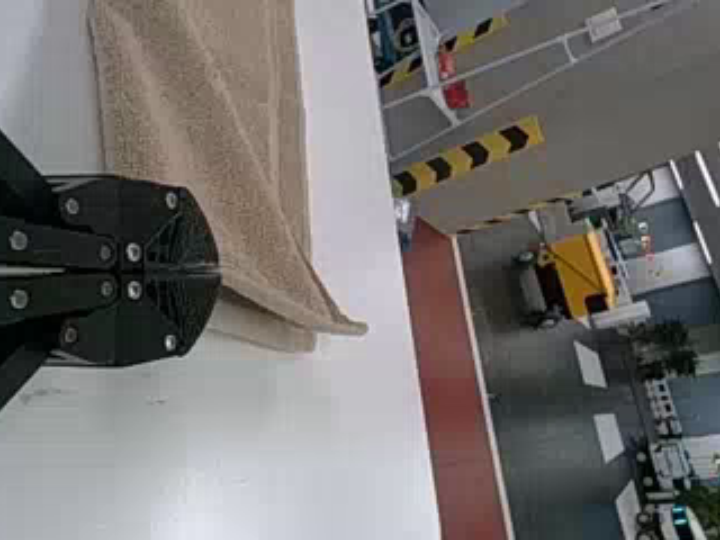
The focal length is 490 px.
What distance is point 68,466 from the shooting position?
7.68 inches

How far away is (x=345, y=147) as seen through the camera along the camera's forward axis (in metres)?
0.47

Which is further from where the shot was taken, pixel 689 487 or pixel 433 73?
pixel 689 487

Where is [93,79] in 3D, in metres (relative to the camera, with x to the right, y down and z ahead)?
(-0.143, -0.102, 0.266)

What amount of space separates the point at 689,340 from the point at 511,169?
44.322 ft

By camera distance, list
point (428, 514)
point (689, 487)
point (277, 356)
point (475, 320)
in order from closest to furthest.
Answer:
1. point (277, 356)
2. point (428, 514)
3. point (475, 320)
4. point (689, 487)

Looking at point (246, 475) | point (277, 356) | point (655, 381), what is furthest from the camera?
point (655, 381)

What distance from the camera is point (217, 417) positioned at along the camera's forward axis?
0.26 m

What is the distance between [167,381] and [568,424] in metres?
5.07

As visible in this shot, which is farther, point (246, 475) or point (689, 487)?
point (689, 487)

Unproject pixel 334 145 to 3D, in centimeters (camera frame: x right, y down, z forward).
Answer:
(-2.4, -11.6, 45.5)

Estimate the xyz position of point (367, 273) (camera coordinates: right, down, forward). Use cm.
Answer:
(0.7, 0.3, 43.7)

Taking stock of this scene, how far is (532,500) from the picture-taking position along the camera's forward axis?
3.17 metres

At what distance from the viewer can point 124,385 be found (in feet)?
0.73

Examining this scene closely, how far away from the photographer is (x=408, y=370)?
443 mm

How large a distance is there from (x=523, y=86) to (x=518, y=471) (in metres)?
2.38

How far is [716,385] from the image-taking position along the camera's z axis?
40.553ft

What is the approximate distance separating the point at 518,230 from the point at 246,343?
5323mm

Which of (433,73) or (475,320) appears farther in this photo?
(475,320)

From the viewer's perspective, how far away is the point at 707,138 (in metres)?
2.27

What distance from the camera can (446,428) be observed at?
7.900 feet

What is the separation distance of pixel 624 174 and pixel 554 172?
0.43m

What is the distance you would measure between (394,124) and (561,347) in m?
3.85
